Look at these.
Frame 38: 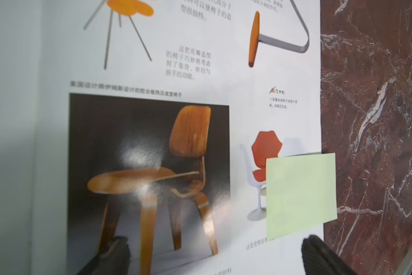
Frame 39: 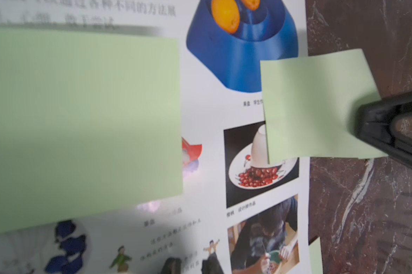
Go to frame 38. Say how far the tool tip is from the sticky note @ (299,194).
0.093 meters away.
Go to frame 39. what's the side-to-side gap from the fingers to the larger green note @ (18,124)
0.046 meters left, roughly.
